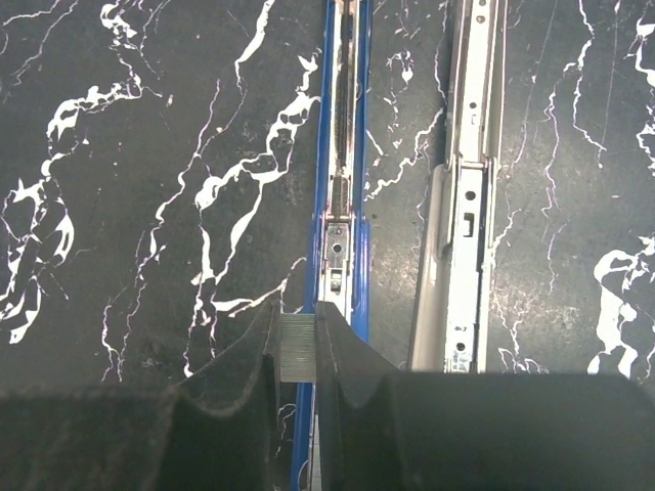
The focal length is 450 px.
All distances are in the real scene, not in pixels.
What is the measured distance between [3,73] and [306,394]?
274 millimetres

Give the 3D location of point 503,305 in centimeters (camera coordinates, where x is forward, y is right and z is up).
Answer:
(22.9, 8.9, -3.0)

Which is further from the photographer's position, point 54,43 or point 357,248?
point 54,43

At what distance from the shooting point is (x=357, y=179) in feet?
0.718

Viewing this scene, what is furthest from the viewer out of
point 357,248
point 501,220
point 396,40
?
point 396,40

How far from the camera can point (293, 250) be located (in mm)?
240

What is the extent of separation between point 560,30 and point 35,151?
1.035ft

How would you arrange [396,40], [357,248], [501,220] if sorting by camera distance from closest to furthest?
[357,248], [501,220], [396,40]

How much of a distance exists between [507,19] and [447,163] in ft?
0.349

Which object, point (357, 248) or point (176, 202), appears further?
point (176, 202)

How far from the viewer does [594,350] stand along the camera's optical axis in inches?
8.77

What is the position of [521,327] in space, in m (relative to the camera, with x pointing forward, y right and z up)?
(0.227, 0.097, -0.041)

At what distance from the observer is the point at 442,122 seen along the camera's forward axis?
0.249 metres

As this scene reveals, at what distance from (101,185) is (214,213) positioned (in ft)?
0.235

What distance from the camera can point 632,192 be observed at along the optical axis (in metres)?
0.236

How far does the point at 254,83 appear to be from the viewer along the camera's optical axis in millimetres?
260

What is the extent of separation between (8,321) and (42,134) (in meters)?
0.114

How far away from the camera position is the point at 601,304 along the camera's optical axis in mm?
227

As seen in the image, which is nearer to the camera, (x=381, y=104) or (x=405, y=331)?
(x=405, y=331)

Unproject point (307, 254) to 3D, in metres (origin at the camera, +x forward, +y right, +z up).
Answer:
(0.237, -0.011, -0.005)

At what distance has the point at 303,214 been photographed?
0.244 meters

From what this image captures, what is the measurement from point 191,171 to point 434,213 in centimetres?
13.7

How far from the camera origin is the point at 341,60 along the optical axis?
0.765 ft
